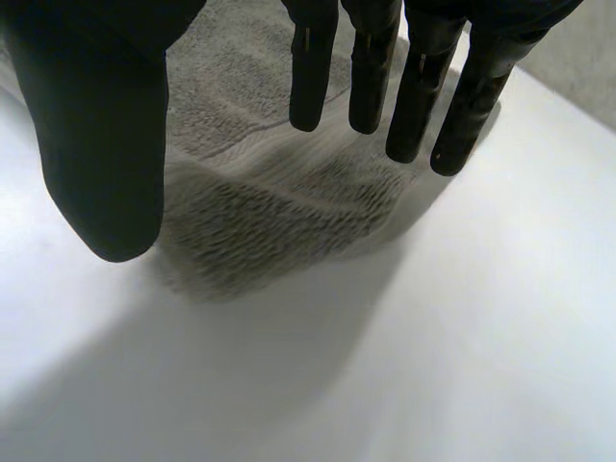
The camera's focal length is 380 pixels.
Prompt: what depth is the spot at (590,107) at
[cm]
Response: Depth: 54.5 cm.

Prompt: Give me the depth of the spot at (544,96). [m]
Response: Approximately 0.521 m.

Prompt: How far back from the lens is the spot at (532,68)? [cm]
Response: Maybe 56.1 cm.

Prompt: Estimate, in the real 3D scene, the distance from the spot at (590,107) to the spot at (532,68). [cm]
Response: Best guess: 9.8 cm.

